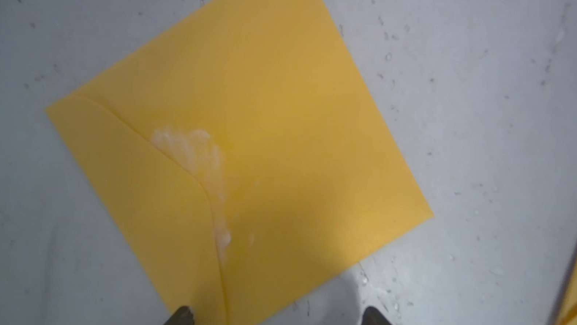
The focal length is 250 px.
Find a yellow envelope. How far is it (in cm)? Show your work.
Position in the image: (228, 139)
Opposite edges: (169, 30), (324, 281)
Span in pixels = sqrt((324 - 169)**2 + (281 - 30)**2) = 295 px
Physical span ~ 11.1 cm
Depth = focal length * physical span / span in pixels = 250 * 11.1 / 295 = 9.4 cm
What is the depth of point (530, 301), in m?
0.102
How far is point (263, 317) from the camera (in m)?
0.102
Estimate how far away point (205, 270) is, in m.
0.100
